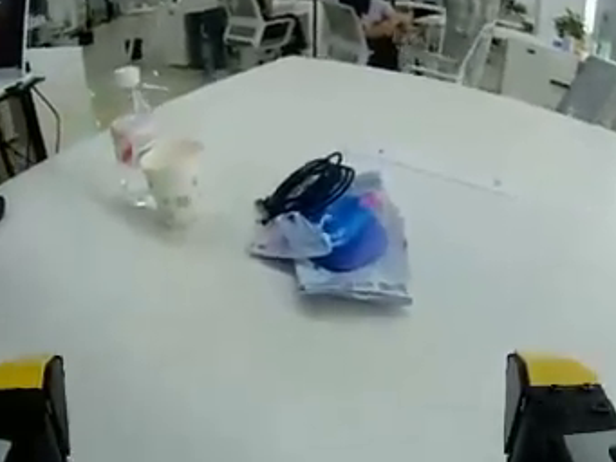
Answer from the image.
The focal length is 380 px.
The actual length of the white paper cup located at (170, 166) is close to 0.094 m.
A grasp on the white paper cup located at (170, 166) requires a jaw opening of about 0.057 m.
